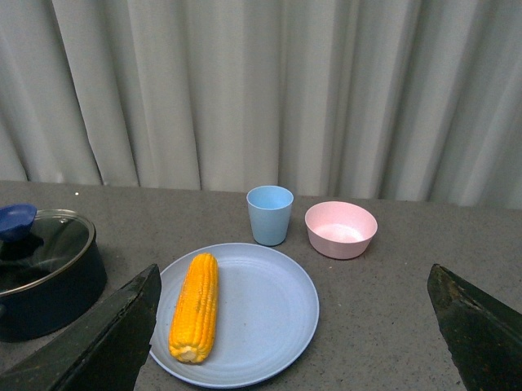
[request] I'm trying to figure out the layout here. Is the lid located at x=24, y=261 on the left or the right of the plate located at x=269, y=300 in the photo?
A: left
B: right
[reply] A
[request] Left or right: which way does the corn travel to reach the lid in this shot?
A: right
B: left
[reply] B
[request] In the wrist camera image, does the pot located at x=53, y=276 need to be moved right or left to be at the corn?
A: left
B: right
[reply] B
[request] Check this for me: is the corn narrower than 1 inch?
A: No
B: Yes
[reply] A
